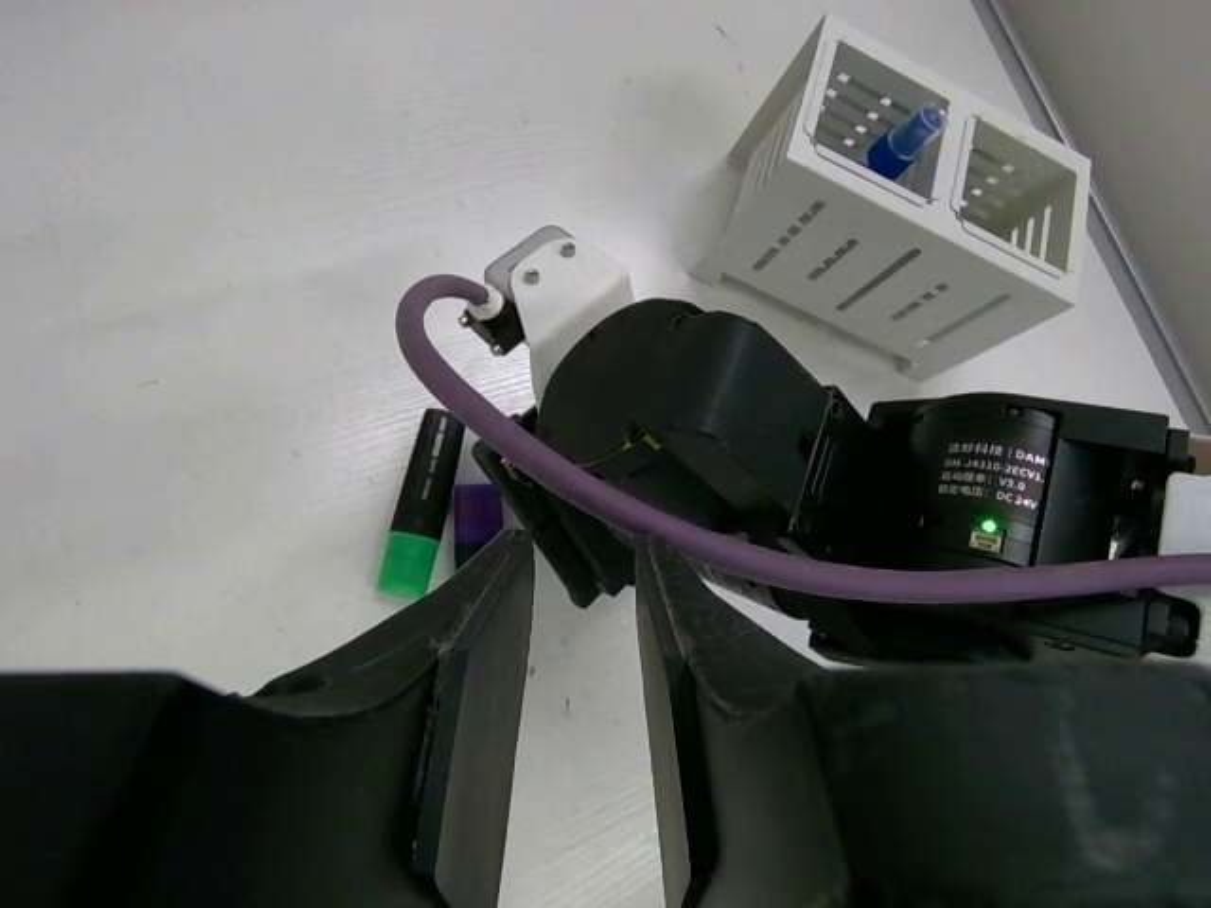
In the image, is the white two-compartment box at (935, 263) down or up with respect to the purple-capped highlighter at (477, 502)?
up
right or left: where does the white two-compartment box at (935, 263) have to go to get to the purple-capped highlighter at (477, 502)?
left
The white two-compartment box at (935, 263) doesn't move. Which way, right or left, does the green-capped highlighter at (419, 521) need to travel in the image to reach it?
right
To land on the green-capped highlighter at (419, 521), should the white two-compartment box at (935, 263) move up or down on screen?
down
